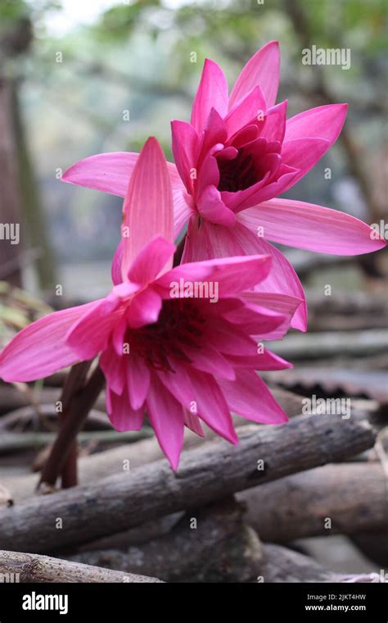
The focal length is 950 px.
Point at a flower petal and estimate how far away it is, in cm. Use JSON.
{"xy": [147, 203], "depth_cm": 39.4}
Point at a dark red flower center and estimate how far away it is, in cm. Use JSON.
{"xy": [169, 334], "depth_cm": 39.4}
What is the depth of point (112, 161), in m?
0.415
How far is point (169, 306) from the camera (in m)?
0.393
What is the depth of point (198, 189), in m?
0.409
